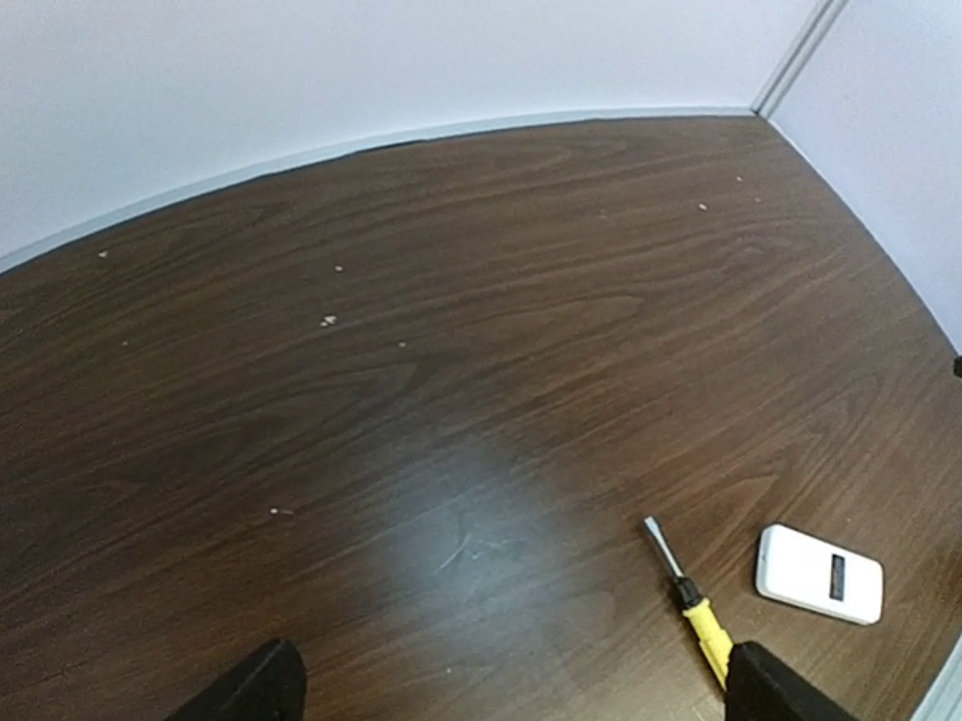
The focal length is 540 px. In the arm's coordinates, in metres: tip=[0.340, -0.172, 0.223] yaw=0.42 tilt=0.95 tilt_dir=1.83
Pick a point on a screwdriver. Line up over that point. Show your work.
Screwdriver: pixel (715, 645)
Where the gripper would land: (427, 671)
Gap right in the image ≈ 0.184 m
Gap up in the image ≈ 0.013 m
Image right, in the arm's axes = (cos(yaw), sin(yaw)) = (cos(0.42), sin(0.42)) = (0.913, 0.408)
Image up, in the arm's axes = (-sin(yaw), cos(yaw)) = (-0.408, 0.913)
Move = gap right × image right + gap up × image up = 0.184 × (0.913, 0.408) + 0.013 × (-0.408, 0.913) = (0.163, 0.087) m
Target = tip + move = (0.340, -0.172) + (0.163, 0.087) = (0.503, -0.085) m
Distance to move = √(0.163² + 0.087²) = 0.185 m
Lined up before the move (within 0.02 m)? 0.185 ≥ 0.02, so no
